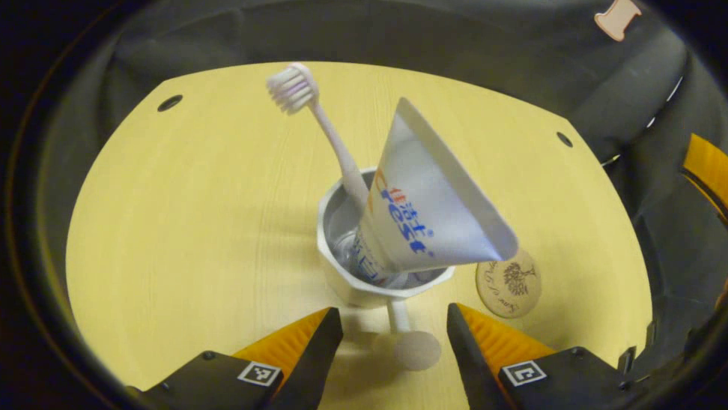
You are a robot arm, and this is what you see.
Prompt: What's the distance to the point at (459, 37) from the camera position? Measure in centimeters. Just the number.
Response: 33.7

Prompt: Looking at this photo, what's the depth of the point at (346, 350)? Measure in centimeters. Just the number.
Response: 17.1

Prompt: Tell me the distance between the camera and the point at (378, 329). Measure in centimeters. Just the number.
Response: 18.4

